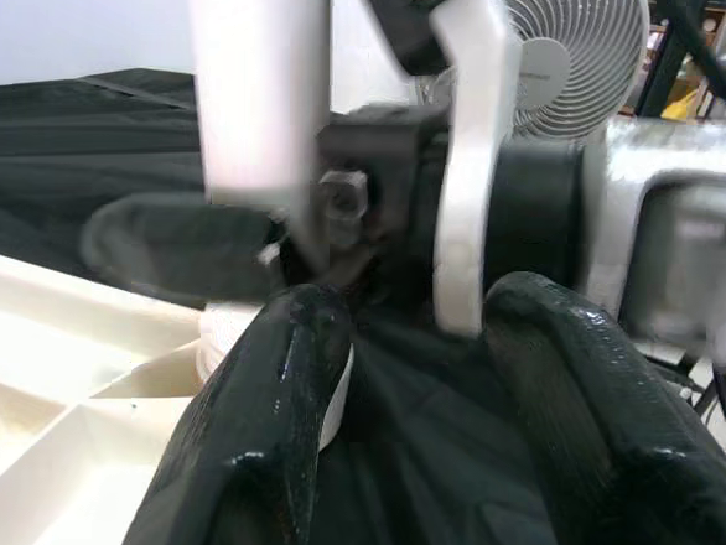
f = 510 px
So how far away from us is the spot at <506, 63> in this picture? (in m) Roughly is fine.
Roughly 0.10 meters.
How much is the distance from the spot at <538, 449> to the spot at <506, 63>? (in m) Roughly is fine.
Close to 0.07 meters.
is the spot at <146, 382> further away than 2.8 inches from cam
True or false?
true
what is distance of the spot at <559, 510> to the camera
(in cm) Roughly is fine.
Looks like 7 centimeters.
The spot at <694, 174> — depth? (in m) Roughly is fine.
Approximately 0.09 meters.
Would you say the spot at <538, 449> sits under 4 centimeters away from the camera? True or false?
false
